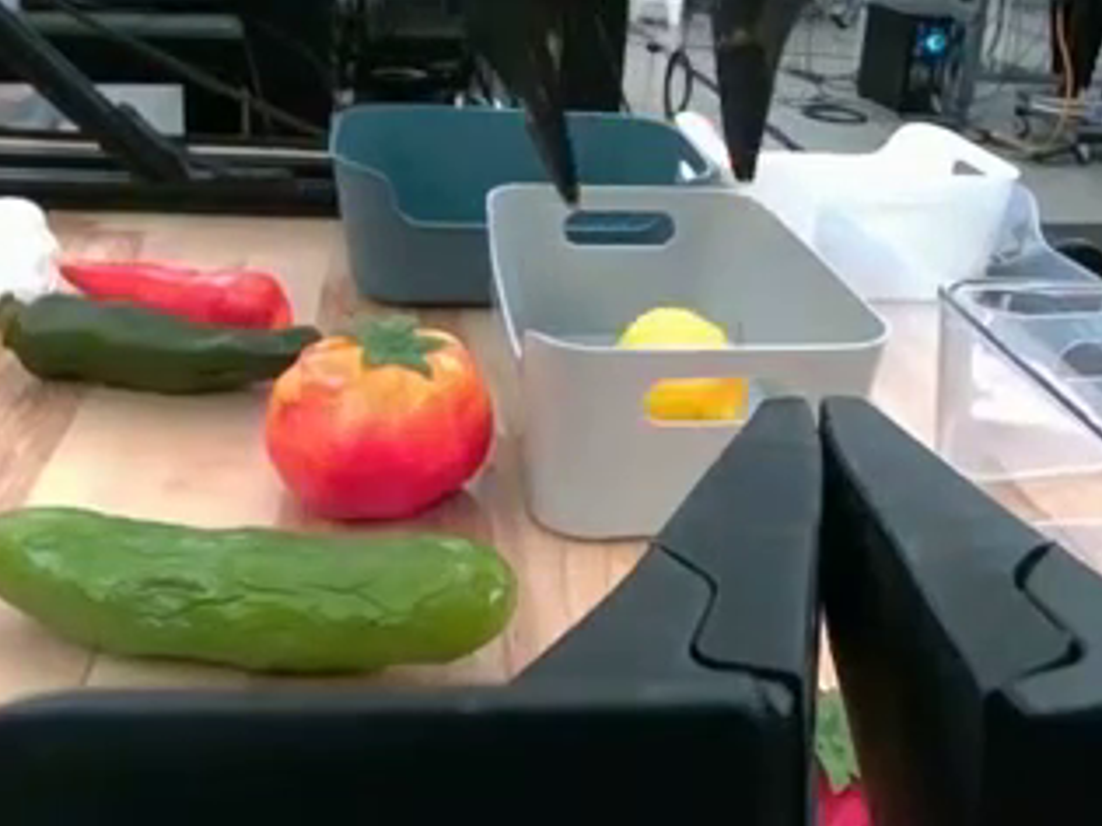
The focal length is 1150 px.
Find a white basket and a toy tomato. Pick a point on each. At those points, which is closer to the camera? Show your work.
White basket: pixel (666, 246), depth ≈ 58.1 cm
Toy tomato: pixel (379, 414), depth ≈ 39.2 cm
Compare the depths: 39.2 < 58.1
Closer: toy tomato
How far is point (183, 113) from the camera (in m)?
1.04
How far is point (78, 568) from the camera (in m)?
0.32
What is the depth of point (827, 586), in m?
0.09
